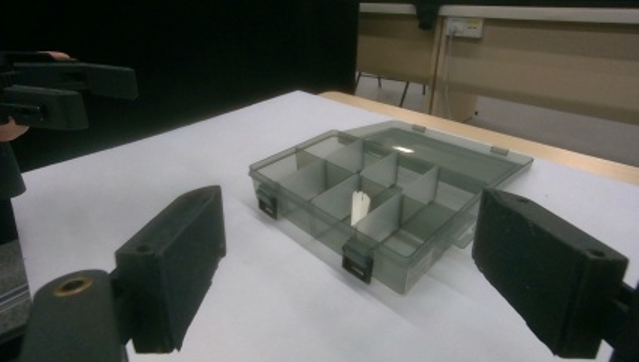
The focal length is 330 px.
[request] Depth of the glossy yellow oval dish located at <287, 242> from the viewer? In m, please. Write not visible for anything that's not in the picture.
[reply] not visible
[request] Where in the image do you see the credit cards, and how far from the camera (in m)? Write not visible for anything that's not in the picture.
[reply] not visible
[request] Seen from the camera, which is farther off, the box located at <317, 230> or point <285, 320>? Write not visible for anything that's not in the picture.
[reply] It would be the box located at <317, 230>.
